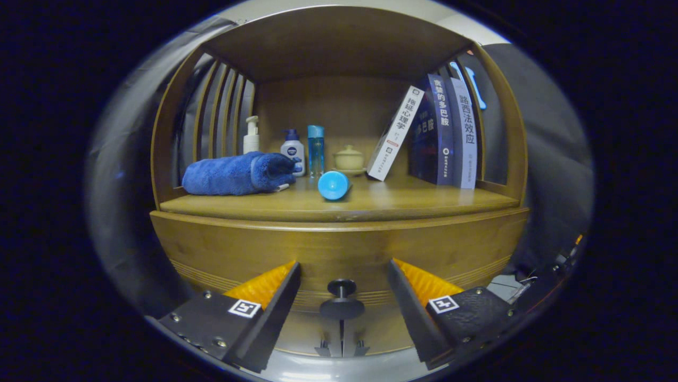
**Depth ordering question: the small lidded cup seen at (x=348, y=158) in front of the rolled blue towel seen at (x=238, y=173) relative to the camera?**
No

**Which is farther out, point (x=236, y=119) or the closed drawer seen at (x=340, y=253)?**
Of point (x=236, y=119) and the closed drawer seen at (x=340, y=253), the camera is farther from point (x=236, y=119).

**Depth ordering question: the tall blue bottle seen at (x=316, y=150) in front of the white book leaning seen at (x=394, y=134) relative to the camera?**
No

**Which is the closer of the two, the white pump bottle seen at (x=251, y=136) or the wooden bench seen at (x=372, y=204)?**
Depth-wise, of the white pump bottle seen at (x=251, y=136) and the wooden bench seen at (x=372, y=204), the nearer is the wooden bench.

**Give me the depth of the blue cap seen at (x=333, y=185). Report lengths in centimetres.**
Along the camera's viewing axis, the blue cap seen at (x=333, y=185) is 17.9 centimetres out.

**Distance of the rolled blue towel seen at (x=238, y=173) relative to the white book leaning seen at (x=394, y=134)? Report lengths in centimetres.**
The straight-line distance between the white book leaning seen at (x=394, y=134) and the rolled blue towel seen at (x=238, y=173) is 27.8 centimetres.

